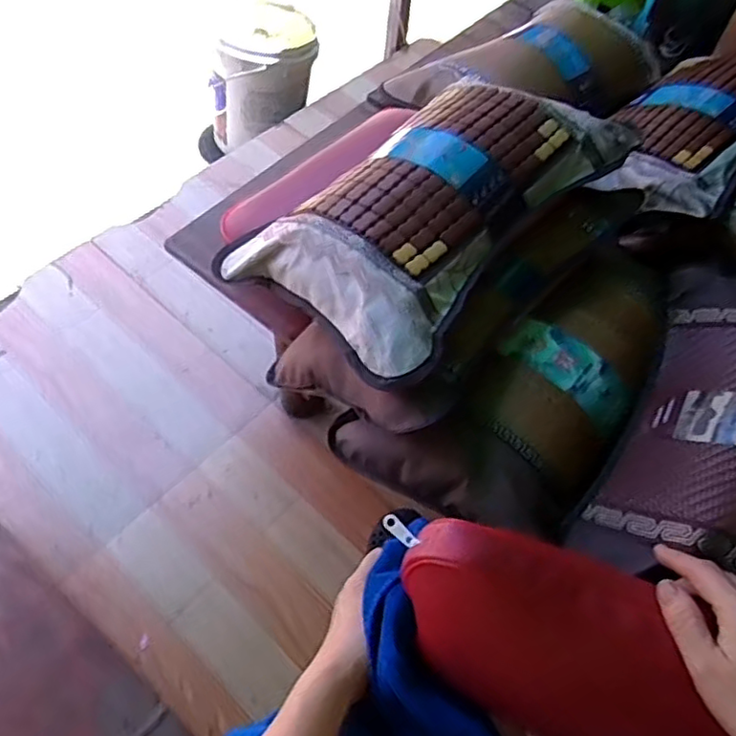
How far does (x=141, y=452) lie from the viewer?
1.16 m

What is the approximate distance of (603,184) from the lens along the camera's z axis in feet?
3.16

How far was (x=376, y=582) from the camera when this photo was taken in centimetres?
50.5

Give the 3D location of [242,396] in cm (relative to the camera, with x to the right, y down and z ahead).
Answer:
(-24.4, 5.5, 123.6)

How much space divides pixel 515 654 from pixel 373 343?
0.31 meters

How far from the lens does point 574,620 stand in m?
0.40

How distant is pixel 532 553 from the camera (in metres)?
0.42

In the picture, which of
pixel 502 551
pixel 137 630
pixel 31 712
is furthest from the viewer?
pixel 137 630

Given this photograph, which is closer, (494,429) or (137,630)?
(494,429)

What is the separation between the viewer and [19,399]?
1.22 meters

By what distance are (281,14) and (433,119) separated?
1.28 m

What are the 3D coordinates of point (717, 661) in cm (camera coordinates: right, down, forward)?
(20.3, 17.1, 37.0)

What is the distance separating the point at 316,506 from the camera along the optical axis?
1144 mm

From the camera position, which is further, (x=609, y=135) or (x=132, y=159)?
(x=132, y=159)

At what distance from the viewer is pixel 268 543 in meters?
1.09

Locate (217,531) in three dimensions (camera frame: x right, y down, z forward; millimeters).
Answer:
(-260, 283, 1097)

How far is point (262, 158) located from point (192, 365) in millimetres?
591

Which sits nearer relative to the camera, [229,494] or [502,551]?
[502,551]

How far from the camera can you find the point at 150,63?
1918mm

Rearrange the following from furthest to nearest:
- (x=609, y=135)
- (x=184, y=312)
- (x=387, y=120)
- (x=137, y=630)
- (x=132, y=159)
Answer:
1. (x=132, y=159)
2. (x=184, y=312)
3. (x=137, y=630)
4. (x=387, y=120)
5. (x=609, y=135)

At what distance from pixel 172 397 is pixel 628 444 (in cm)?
85.4

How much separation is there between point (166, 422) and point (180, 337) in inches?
7.83

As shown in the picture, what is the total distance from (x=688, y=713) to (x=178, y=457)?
95.5 centimetres
